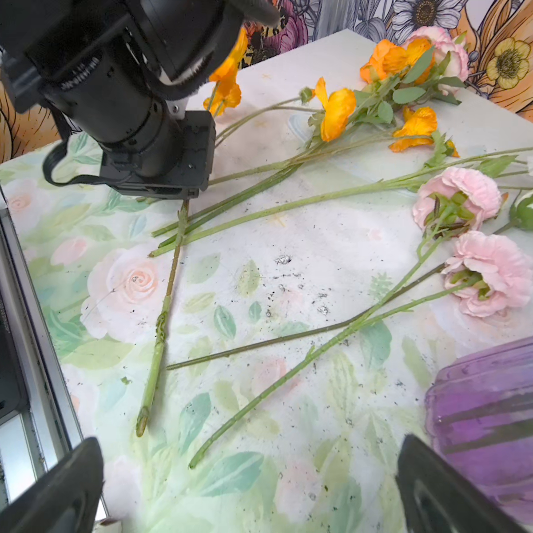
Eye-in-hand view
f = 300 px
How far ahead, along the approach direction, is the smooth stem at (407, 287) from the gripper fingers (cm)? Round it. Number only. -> 22
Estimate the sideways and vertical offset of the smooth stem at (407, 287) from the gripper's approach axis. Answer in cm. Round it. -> right by 17, down by 6
